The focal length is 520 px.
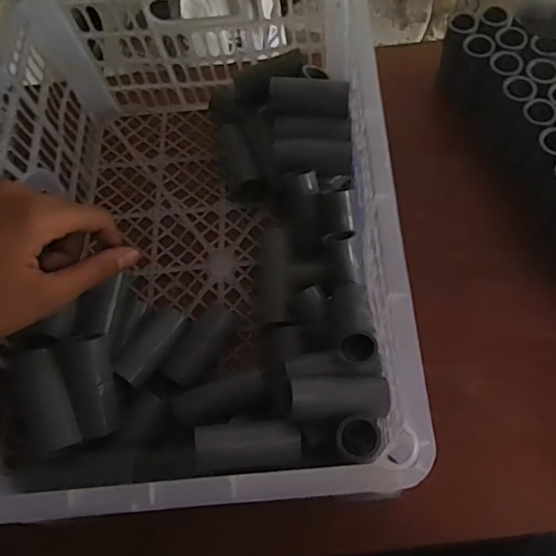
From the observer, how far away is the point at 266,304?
429mm

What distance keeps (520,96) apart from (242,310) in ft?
0.991

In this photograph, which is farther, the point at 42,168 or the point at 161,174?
the point at 161,174

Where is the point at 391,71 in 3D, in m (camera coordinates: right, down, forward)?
(0.121, -0.218, 0.548)

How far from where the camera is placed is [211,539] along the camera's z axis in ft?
1.238

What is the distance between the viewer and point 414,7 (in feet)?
3.479

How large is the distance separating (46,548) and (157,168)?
332mm

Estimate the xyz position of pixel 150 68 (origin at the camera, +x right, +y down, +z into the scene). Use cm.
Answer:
(-11.7, -19.8, 51.9)

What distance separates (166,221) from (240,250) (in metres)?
0.077

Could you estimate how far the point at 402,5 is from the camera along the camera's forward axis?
105.7 centimetres

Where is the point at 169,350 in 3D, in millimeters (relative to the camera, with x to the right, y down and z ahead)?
(-82, 56, 417)

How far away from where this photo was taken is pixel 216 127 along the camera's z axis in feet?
1.745

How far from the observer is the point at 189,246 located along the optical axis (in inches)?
18.90

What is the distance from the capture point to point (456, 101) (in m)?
0.507

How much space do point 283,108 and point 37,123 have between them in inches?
7.64

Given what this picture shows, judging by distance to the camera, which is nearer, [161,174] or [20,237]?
[20,237]

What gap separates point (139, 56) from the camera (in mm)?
506

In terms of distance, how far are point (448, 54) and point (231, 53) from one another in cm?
21.1

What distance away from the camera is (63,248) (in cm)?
35.0

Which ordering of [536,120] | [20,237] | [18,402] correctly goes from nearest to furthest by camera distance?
[20,237]
[18,402]
[536,120]

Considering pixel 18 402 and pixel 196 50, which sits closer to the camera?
pixel 18 402

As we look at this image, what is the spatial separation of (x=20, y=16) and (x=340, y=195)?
294mm

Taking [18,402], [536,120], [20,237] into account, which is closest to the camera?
[20,237]
